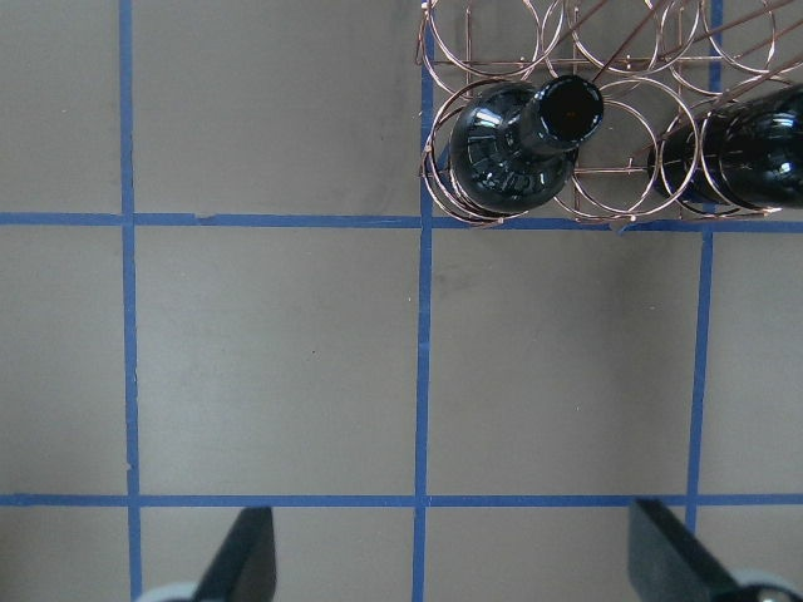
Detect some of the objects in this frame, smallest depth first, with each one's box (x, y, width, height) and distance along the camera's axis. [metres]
1. dark glass bottle: [449, 75, 155, 139], 0.290 m
2. dark glass bottle: [662, 84, 141, 125], 0.337 m

